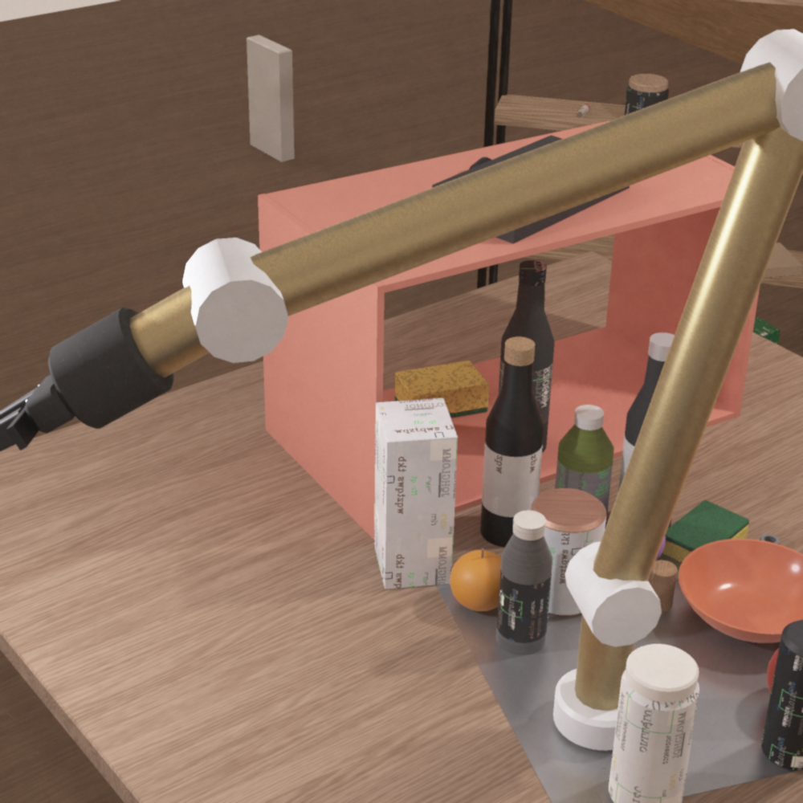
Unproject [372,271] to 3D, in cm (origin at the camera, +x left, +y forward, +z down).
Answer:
(2.0, 105.0, -9.0)

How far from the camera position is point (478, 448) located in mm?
1779

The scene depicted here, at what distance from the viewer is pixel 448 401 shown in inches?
71.69

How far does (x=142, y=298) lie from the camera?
3.72m

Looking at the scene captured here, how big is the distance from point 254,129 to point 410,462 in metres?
3.23

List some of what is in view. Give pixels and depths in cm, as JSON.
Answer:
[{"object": "sponge", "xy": [703, 529], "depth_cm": 161.5}, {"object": "jar", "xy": [654, 726], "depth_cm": 123.3}]

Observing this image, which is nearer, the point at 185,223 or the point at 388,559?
the point at 388,559

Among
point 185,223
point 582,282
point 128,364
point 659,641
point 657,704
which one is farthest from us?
point 185,223

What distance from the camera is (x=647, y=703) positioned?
4.026 feet

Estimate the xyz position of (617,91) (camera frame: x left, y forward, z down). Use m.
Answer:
(-0.719, 5.081, -1.032)

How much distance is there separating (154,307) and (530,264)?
2.300 feet

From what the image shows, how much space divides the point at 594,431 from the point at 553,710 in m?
0.32

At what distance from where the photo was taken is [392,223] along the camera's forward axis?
3.434ft

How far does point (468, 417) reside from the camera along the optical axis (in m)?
1.84

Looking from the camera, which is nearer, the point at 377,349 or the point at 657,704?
the point at 657,704

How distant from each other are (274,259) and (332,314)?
1.775 ft

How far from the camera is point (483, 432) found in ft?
5.94

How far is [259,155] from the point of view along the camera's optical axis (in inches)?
178.75
